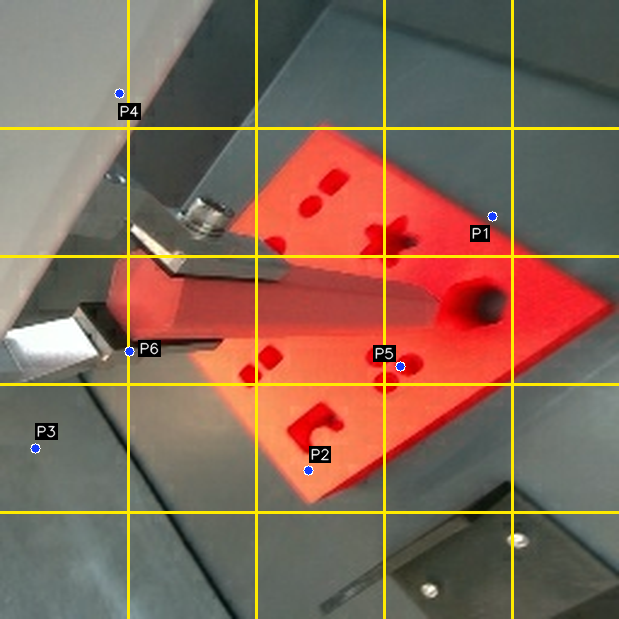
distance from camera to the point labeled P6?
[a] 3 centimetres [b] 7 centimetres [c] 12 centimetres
[c] 12 centimetres
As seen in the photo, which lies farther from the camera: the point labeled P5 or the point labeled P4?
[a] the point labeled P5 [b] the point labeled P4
[a] the point labeled P5
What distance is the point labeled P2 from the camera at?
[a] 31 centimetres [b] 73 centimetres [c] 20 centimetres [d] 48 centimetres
[a] 31 centimetres
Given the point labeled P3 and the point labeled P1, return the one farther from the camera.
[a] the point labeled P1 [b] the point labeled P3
[b] the point labeled P3
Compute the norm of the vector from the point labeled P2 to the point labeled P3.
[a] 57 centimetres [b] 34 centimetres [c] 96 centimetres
[b] 34 centimetres
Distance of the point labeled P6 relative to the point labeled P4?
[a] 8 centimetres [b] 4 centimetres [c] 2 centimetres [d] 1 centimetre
[a] 8 centimetres
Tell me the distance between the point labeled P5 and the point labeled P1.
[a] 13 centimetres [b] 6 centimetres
[a] 13 centimetres
